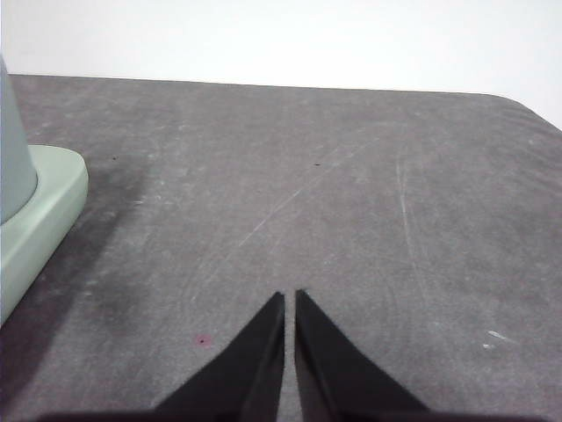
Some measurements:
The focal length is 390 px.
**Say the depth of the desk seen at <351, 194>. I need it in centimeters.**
40.3 cm

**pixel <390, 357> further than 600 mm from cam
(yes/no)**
no

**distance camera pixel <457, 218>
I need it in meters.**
0.379 m

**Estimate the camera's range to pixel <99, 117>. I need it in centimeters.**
52.6 cm

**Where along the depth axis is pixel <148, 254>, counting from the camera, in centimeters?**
31.2 cm

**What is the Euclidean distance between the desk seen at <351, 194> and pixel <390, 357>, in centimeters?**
19.0 cm

